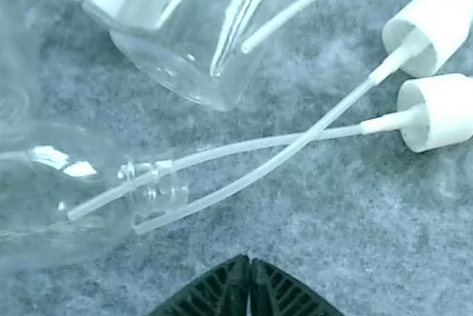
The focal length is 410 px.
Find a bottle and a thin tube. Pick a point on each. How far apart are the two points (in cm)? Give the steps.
Bottle: at (43, 168), depth: about 14.0 cm
Thin tube: at (280, 19), depth: about 14.8 cm
Difference in the image plane: about 9.8 cm
Depth difference = 14.8 - 14.0 = 0.8 cm
Distance = sqrt(difference in the image plane^2 + depth difference^2) = sqrt(9.8^2 + 0.8^2) = 9.8 cm
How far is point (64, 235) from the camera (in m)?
0.14
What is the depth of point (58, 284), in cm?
13.5
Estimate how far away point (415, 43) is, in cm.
13.3
